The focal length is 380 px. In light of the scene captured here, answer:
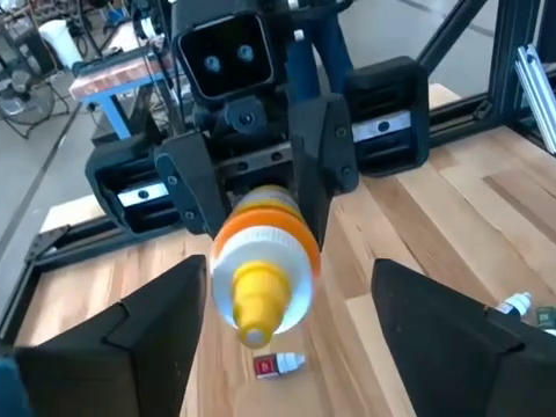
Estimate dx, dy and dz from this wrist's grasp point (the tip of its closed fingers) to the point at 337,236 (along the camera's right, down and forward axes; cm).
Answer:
(6.8, 1.5, 36.0)

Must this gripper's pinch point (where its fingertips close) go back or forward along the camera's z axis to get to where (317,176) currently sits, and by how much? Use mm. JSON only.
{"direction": "forward", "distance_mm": 51}

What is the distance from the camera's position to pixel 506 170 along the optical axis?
48.8 cm

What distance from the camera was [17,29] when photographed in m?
3.68

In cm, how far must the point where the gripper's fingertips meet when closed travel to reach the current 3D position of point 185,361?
4.0

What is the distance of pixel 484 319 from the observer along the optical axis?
71 mm

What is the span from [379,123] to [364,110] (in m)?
0.01

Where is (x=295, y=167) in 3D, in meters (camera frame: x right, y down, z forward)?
(0.008, -0.018, 0.165)

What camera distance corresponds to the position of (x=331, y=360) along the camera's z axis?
0.35 m

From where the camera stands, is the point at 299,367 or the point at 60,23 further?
the point at 60,23

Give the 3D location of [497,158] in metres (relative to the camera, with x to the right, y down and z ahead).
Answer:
(0.294, -0.067, 0.512)

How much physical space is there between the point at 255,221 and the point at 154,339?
0.05 metres

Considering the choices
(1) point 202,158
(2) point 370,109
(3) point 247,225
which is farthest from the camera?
(2) point 370,109

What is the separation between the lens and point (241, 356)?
0.37m

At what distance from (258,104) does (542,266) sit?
34.0 cm

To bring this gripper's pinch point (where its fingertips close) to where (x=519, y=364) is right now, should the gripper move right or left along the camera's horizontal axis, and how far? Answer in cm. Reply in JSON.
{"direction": "right", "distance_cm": 3.1}

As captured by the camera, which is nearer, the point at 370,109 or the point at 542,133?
the point at 370,109

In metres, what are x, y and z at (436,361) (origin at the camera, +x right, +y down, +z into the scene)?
(0.032, 0.032, 0.078)

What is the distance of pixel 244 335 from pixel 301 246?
0.03 m

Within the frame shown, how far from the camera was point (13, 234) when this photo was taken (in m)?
2.33

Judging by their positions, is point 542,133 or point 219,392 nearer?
point 219,392

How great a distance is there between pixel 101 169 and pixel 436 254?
351 mm

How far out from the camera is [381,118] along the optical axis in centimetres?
20.1

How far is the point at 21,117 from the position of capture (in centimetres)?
392.1

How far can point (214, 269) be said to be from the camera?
10.3 cm

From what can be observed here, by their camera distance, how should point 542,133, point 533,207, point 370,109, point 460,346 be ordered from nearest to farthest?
point 460,346 < point 370,109 < point 533,207 < point 542,133

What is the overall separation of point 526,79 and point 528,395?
1.834 feet
